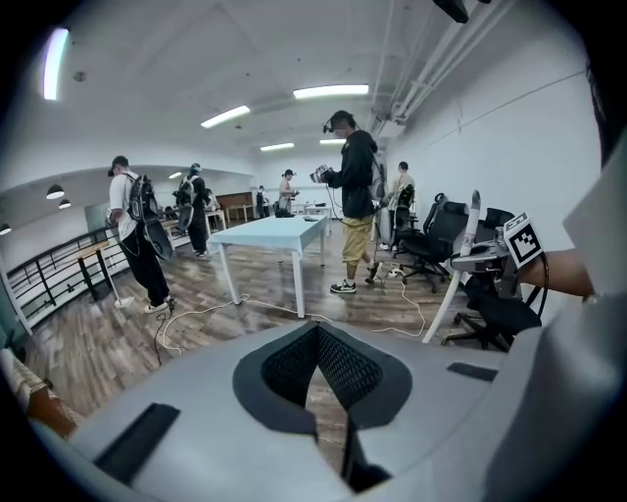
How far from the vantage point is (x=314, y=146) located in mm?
5059

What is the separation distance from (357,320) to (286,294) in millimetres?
779

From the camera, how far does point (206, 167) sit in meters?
3.574

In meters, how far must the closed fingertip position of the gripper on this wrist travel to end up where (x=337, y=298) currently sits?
1.474

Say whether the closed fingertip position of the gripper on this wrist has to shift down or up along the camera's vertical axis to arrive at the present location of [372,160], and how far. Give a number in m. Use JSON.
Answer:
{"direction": "up", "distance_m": 0.752}

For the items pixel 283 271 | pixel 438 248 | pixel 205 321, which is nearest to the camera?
pixel 205 321

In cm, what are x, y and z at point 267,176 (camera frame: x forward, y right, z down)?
(573.7, -200.5, -304.4)

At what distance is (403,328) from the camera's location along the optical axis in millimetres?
1036

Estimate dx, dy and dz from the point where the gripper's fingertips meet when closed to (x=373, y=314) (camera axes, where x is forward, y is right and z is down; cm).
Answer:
(113.2, 52.7, 54.8)

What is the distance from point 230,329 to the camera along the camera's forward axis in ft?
3.447

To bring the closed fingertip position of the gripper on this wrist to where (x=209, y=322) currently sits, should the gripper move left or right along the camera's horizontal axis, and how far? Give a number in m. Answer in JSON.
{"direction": "left", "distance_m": 0.972}

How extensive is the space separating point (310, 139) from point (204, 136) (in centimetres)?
363.3

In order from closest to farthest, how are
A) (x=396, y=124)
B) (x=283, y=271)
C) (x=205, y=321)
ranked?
(x=205, y=321) < (x=283, y=271) < (x=396, y=124)

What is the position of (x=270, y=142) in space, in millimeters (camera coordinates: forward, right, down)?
(4642, -1638, -3917)

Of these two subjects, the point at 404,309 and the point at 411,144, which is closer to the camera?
the point at 404,309

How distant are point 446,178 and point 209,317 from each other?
365.8 centimetres

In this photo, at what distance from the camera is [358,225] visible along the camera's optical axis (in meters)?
1.245

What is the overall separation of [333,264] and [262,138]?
17.537 ft

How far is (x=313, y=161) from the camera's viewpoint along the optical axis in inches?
208.61

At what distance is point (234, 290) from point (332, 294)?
1002 mm

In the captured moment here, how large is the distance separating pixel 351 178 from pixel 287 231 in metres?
0.640

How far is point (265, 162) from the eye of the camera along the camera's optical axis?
217.26 inches

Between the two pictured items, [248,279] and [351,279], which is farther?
[248,279]

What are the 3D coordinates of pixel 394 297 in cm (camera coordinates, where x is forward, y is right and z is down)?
(144.0, 84.9, 52.5)

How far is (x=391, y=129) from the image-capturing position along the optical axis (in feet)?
9.602

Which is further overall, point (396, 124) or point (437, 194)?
point (396, 124)

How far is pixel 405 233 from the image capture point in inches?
89.91
